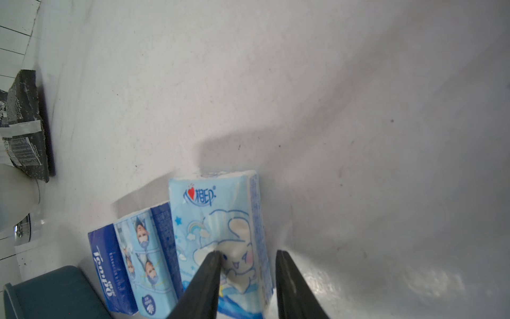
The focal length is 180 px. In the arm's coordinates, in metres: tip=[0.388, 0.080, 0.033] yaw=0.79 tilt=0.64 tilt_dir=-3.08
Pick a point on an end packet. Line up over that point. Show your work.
End packet: pixel (218, 221)
Going straight down, the gripper lands at: (248, 261)
Offset right in the image ~ -0.010 m
Offset up in the image ~ 0.023 m
Image right, in the arm's axes = (cos(yaw), sin(yaw)) = (cos(0.79), sin(0.79)) = (0.704, 0.710)
Image up, in the arm's axes = (-sin(yaw), cos(yaw)) = (-0.710, 0.704)
Move = offset right * image right + offset up * image up = -0.010 * (0.704, 0.710) + 0.023 * (-0.710, 0.704) = (-0.023, 0.009) m
New position = tip + move = (0.388, 0.080) + (-0.023, 0.009) = (0.365, 0.089) m
Distance to move = sqrt((-0.023)**2 + 0.009**2) = 0.025 m
Lined up before the move (within 0.02 m)? 0.025 >= 0.02, so no
